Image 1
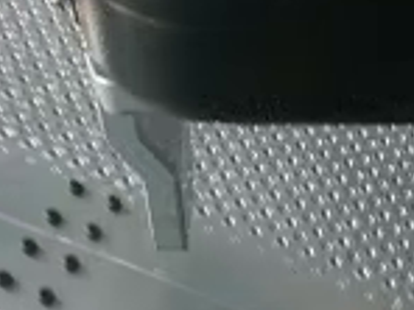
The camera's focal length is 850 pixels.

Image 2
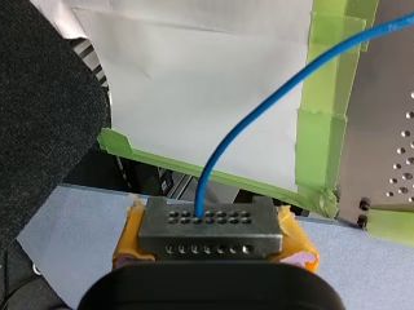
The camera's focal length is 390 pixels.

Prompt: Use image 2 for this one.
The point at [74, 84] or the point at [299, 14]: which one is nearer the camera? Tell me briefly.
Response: The point at [299, 14] sits closer.

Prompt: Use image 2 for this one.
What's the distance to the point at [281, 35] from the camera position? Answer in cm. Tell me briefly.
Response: Roughly 31.9 centimeters from the viewpoint.

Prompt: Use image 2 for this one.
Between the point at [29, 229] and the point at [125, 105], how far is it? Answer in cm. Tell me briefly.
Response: Best guess: 30.3 centimeters.

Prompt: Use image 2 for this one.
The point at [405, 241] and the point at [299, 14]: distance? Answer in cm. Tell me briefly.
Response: Estimated: 26.5 centimeters.

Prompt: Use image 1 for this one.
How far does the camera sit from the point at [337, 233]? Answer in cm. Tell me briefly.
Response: Estimated at 60.2 centimeters.

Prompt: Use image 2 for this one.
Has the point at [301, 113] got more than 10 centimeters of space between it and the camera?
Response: yes

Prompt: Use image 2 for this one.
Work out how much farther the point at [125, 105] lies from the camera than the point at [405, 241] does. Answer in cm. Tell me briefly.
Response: 9.1 centimeters behind.

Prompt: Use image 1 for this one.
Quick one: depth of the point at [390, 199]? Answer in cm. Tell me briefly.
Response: 63.1 centimeters or so.

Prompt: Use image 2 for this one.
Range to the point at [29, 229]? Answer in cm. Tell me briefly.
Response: Depth: 64.5 centimeters.

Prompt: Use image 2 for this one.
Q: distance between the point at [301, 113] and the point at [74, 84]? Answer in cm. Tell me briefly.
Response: It's about 27.6 centimeters.

